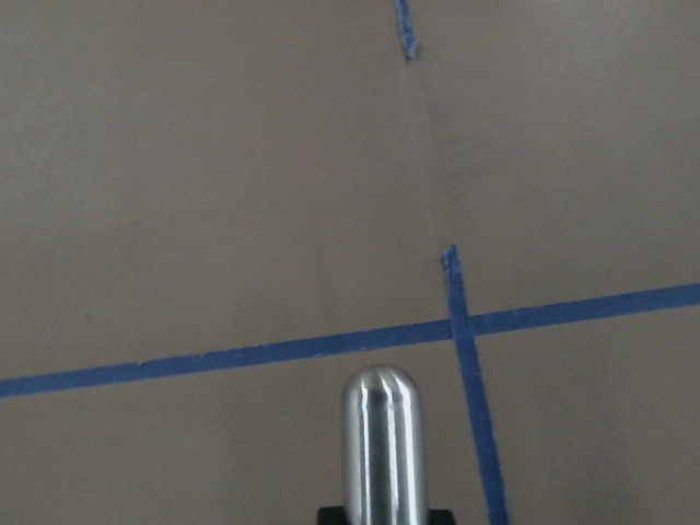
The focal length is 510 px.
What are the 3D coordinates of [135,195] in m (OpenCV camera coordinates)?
(-0.121, -0.039, 0.286)

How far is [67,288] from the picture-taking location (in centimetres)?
28.1

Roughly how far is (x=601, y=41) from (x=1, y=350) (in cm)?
36.2

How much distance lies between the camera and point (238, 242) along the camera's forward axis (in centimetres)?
27.1

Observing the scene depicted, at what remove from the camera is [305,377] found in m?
0.252

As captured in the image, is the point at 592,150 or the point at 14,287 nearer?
the point at 592,150

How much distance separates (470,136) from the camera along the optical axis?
263 millimetres

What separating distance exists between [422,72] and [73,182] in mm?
207

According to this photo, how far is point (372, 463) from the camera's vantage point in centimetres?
14.2

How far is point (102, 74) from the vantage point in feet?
0.997

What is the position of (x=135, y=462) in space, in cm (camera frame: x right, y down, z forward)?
(-10.9, 10.0, 25.7)

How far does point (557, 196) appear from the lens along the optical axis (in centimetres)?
25.1

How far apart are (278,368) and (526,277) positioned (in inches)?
5.12

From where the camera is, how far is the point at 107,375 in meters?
0.268

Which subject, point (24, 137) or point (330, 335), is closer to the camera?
point (330, 335)

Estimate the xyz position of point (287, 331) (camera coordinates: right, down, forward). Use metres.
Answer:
(-0.032, 0.034, 0.258)

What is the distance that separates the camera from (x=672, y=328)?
0.232 metres

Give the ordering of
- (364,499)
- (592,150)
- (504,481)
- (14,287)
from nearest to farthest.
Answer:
1. (364,499)
2. (504,481)
3. (592,150)
4. (14,287)

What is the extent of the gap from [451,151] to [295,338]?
0.125m

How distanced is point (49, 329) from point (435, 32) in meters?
0.266

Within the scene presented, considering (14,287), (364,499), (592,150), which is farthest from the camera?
(14,287)

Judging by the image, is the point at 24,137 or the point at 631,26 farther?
the point at 24,137

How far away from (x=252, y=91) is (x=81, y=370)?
17.8cm
